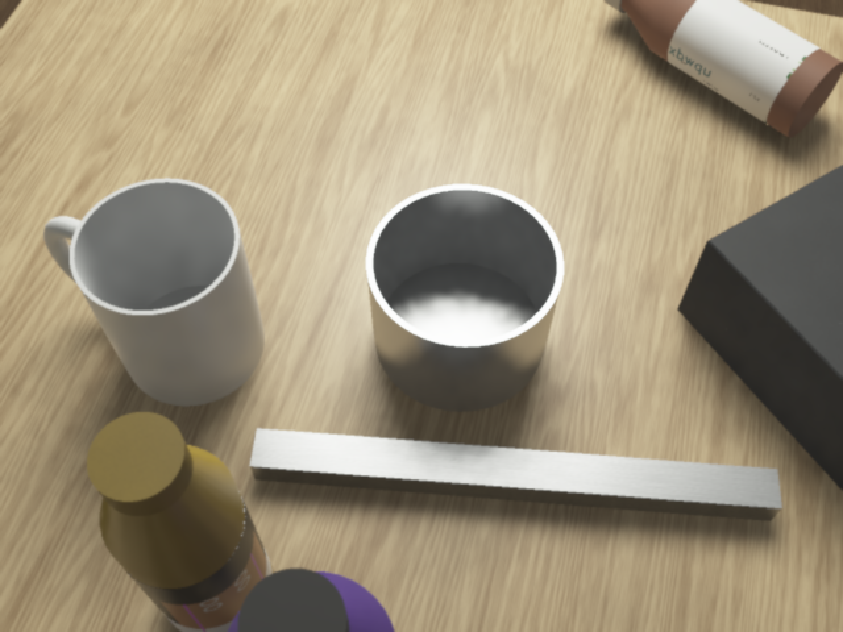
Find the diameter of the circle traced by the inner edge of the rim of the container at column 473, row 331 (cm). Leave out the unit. 8.5
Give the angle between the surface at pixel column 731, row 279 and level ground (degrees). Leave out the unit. 90
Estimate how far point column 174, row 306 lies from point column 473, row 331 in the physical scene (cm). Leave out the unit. 15.9
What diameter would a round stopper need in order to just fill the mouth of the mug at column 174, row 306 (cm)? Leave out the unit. 7.0
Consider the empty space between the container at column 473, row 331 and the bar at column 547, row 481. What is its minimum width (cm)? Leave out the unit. 2.4
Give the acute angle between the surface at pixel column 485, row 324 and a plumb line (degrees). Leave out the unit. 90
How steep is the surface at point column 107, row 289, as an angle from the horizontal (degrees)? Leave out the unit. 89
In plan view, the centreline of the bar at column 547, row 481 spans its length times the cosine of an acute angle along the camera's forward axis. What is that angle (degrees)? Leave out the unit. 85
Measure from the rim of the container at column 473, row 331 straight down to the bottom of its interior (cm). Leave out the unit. 6.2
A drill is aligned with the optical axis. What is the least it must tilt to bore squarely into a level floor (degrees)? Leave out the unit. 32
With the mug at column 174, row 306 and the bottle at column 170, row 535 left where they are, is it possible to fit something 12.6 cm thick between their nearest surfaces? Nope.
